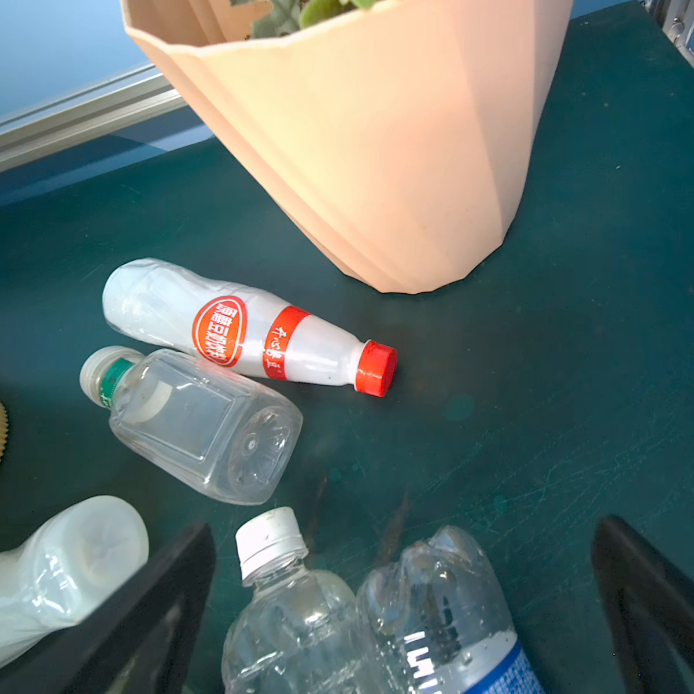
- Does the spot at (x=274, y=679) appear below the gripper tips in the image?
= yes
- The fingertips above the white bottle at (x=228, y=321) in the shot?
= no
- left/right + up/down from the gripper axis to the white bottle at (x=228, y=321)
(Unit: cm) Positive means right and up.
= (-9.8, -2.3)
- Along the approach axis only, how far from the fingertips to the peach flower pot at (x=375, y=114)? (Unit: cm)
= 9.2
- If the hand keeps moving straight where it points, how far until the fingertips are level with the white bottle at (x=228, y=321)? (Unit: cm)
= 15.5
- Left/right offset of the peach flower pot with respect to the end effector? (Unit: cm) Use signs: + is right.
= -0.4
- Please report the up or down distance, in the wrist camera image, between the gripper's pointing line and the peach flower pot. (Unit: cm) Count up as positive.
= 8.6
